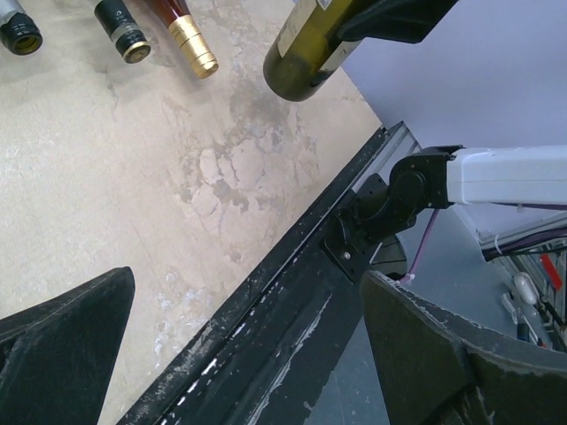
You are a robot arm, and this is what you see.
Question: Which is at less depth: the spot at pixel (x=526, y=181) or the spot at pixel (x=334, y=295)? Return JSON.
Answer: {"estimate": "spot at pixel (x=526, y=181)"}

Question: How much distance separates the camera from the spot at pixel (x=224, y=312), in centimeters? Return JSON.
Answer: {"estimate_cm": 36.6}

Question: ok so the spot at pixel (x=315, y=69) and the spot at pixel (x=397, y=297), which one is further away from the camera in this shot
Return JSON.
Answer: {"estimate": "spot at pixel (x=315, y=69)"}

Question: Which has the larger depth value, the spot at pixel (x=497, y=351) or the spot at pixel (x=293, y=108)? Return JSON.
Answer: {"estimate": "spot at pixel (x=293, y=108)"}

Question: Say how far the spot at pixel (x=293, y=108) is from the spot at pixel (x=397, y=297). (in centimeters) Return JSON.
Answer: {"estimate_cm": 48.1}

